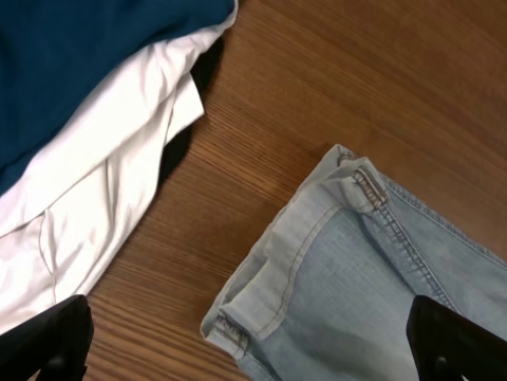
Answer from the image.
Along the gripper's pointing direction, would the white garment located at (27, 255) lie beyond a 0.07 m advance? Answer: yep
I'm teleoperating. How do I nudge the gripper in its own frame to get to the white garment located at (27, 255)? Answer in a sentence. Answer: In the end effector's own frame, reaching the white garment located at (27, 255) takes a move of 0.14 m left, 0.05 m down and 0.10 m forward.
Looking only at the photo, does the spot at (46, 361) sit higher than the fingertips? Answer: Nope.
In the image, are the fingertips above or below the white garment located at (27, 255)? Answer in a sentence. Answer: In the image, the fingertips are below the white garment located at (27, 255).
